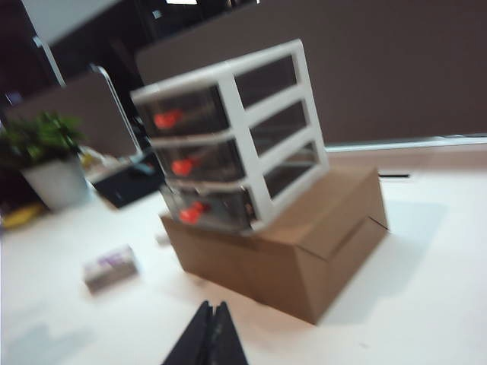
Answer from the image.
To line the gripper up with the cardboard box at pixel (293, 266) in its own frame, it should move 48 millimeters to the right and 154 millimeters down.
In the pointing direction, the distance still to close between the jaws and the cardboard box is 172 millimeters.
